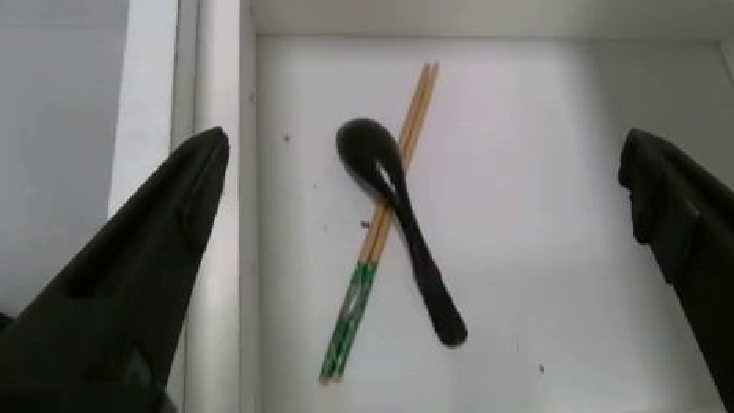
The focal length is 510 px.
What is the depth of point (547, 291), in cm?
34.4
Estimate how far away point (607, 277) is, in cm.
35.3
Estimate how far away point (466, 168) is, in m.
0.371
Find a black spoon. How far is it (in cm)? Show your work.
Position in the image: (368, 146)
Opposite edges: (352, 120), (467, 332)
Apparent span = √((467 - 352)² + (332 - 120)²) = 241 px
Actual span ≈ 16.0 cm
Depth = focal length · actual span / apparent span = 510 · 16.0 / 241 = 33.9 cm
